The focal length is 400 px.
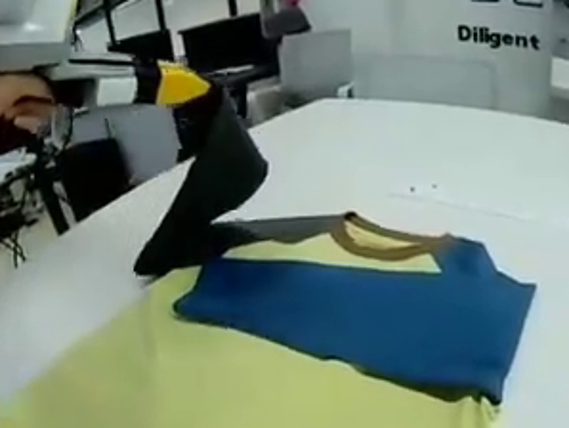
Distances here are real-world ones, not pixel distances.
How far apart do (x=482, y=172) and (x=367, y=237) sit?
0.273 meters

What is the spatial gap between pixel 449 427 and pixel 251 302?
20.2 centimetres

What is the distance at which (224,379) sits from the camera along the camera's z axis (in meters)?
0.282

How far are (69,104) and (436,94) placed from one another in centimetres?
107.1

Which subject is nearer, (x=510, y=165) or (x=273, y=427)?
(x=273, y=427)

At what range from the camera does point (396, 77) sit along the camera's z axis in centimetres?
116.0

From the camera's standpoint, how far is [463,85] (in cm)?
106.1

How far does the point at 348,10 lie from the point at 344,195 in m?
2.233

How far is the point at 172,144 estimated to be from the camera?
7.269ft

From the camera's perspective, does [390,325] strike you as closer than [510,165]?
Yes

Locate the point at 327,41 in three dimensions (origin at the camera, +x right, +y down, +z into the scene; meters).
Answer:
(0.236, -1.046, 2.251)

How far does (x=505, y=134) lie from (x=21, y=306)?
897 millimetres

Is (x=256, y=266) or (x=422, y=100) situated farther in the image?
(x=422, y=100)

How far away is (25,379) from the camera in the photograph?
309 millimetres

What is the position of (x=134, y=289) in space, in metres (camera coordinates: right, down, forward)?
(-0.166, 0.078, 0.416)

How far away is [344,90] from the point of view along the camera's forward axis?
206.8 centimetres

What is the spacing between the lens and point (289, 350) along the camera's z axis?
0.300 meters

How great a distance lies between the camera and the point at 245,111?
2450mm

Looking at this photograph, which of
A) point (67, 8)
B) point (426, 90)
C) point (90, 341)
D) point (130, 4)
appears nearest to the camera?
point (67, 8)

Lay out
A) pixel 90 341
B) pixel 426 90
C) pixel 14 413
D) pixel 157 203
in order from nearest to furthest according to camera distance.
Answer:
pixel 14 413 → pixel 90 341 → pixel 157 203 → pixel 426 90

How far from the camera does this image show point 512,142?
0.697 m

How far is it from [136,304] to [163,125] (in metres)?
1.977

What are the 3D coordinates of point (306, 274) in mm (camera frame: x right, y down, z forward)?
(21, 57, 378)
